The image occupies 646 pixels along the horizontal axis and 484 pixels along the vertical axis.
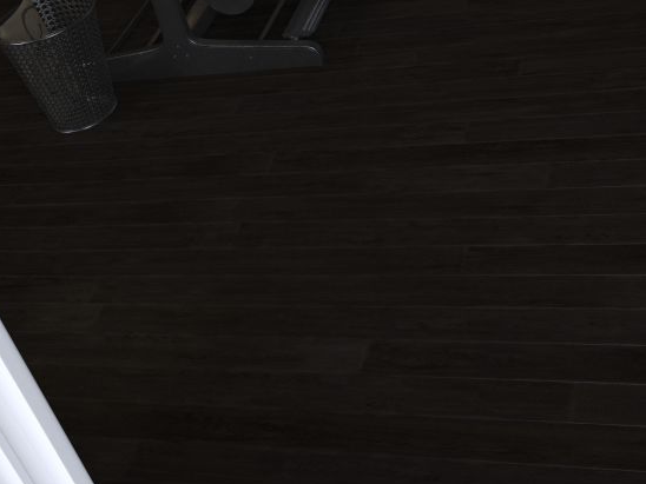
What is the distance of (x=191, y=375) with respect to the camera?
243cm

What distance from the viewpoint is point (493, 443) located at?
2.08 m

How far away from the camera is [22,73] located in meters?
3.38

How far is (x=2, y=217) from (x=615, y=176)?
5.88 ft

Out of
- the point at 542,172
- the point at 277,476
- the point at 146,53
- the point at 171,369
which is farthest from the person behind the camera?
the point at 146,53

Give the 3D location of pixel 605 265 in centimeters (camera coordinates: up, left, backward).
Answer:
(-5, -64, -241)

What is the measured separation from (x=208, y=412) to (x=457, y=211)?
0.84 metres

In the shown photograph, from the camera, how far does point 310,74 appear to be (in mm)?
3412

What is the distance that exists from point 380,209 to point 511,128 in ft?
1.50

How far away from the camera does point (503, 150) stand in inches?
112

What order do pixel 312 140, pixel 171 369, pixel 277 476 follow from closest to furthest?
pixel 277 476 → pixel 171 369 → pixel 312 140

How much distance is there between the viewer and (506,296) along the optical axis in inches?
94.6

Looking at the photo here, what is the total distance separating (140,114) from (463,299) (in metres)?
1.51

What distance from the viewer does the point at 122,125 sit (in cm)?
344

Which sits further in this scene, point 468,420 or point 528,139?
point 528,139

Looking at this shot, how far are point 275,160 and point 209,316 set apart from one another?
25.7 inches

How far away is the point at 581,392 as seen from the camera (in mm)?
2137

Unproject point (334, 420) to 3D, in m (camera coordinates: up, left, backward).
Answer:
(-0.38, -0.02, -2.22)

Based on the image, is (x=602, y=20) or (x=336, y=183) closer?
(x=336, y=183)

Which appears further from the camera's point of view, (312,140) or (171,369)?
(312,140)

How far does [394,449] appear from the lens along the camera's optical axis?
6.97 ft

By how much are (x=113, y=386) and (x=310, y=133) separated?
1058 millimetres

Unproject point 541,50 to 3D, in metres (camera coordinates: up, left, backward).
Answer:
(0.58, -0.66, -3.20)
